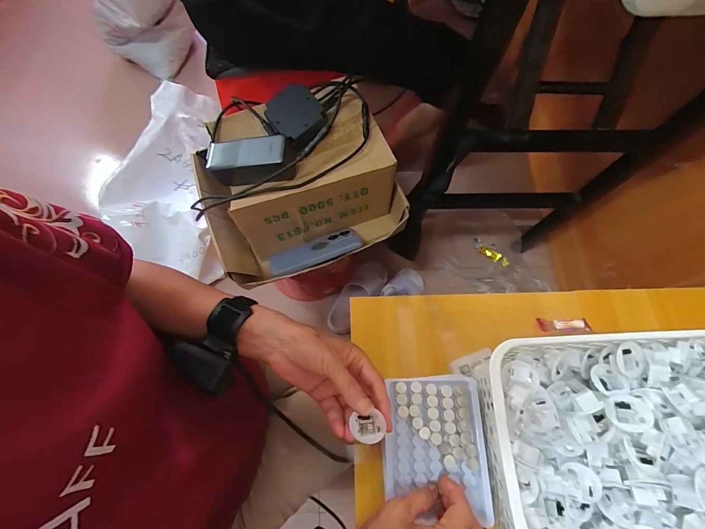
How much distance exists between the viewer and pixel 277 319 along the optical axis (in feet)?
1.06

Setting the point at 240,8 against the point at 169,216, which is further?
the point at 169,216

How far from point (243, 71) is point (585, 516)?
768 millimetres

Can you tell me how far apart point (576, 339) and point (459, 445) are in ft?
0.50

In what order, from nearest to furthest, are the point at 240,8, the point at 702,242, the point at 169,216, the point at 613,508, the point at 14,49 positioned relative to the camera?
the point at 613,508
the point at 240,8
the point at 702,242
the point at 169,216
the point at 14,49

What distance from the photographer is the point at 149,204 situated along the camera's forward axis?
856 mm

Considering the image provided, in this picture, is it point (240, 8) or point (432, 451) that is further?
point (240, 8)

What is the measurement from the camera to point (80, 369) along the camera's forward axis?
20.5cm

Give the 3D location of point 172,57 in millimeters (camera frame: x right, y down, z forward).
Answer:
(-616, -709, 1133)

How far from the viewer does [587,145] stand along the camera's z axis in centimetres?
51.7

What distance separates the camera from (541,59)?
44.1 cm

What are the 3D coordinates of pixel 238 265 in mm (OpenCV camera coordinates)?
(-192, 1, 558)

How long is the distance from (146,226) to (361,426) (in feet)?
2.69

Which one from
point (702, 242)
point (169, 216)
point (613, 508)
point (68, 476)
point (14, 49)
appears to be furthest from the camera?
point (14, 49)

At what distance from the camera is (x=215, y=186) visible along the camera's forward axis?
61.7 cm

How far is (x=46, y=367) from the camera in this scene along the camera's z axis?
0.630 feet

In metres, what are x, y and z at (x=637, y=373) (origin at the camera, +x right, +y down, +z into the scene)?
(0.268, 0.102, 0.312)

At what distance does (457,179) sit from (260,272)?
0.83 metres

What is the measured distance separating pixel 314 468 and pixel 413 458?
15.5 centimetres

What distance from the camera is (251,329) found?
0.32m

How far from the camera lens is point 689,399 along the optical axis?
28.8cm

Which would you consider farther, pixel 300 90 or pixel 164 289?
pixel 300 90

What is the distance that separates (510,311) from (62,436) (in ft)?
1.49
